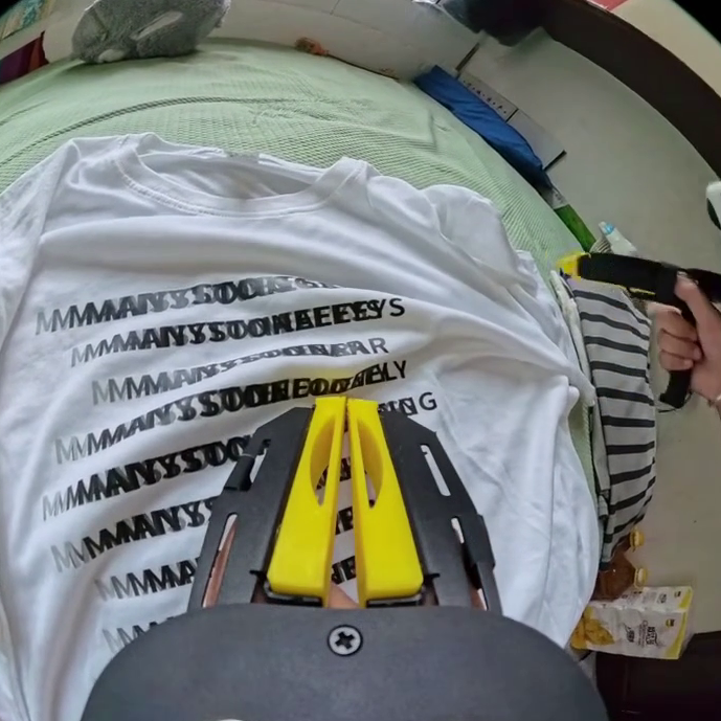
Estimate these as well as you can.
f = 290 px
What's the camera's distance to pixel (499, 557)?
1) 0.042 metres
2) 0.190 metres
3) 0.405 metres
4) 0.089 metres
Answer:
2) 0.190 metres
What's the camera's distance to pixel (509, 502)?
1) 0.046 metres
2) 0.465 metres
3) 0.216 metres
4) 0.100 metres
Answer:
3) 0.216 metres
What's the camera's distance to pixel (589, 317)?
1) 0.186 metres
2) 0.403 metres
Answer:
2) 0.403 metres
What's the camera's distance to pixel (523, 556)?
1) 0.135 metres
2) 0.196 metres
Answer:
2) 0.196 metres
